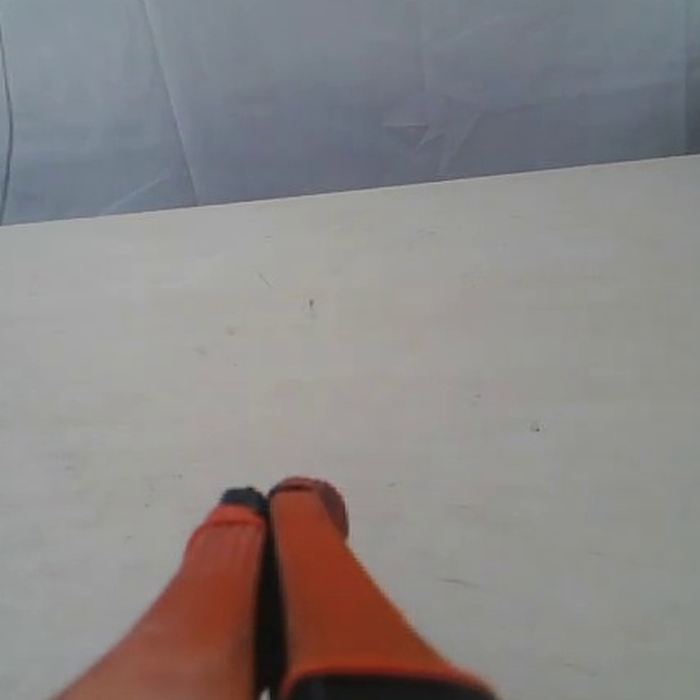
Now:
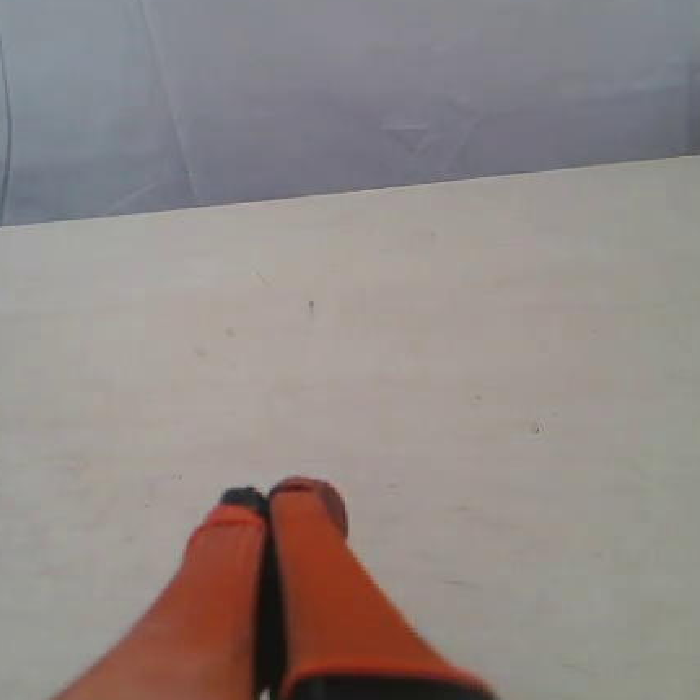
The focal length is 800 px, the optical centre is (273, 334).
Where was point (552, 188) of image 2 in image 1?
[553, 186]
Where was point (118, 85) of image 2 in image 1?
[118, 83]
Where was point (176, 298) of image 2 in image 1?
[176, 297]
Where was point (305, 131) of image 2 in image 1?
[305, 129]
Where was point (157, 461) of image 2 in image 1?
[156, 460]
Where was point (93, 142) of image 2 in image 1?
[93, 140]
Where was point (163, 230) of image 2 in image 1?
[163, 228]
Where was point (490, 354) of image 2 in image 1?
[490, 352]
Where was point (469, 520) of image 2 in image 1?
[469, 519]
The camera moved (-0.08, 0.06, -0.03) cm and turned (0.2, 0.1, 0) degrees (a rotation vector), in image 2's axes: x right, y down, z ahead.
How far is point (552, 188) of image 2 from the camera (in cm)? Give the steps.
In image 1: (553, 186)
Lens distortion: small
With the camera's turn undone = (553, 186) rotated by (-0.2, -0.1, 0) degrees = (551, 189)
Shift in x = 551 - 552 = -1 px, too small to triangulate
Depth ≈ 62.3 cm
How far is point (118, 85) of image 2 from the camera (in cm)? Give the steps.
In image 1: (118, 83)
Lens distortion: small
With the camera's turn undone = (118, 83) rotated by (-0.2, -0.1, 0) degrees = (117, 86)
Shift in x = 117 - 118 = -1 px, too small to triangulate
Depth ≈ 81.4 cm
